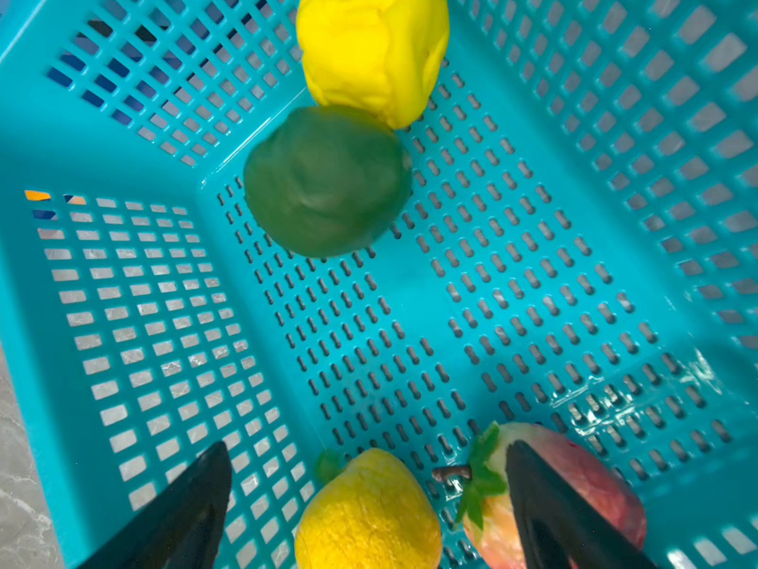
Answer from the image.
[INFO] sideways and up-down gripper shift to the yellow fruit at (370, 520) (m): 0.000 to the left, then 0.048 down
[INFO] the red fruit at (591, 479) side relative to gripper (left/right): right
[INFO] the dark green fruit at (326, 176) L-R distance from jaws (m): 0.018 to the left
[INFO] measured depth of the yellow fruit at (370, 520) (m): 0.126
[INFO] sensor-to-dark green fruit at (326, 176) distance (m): 0.124
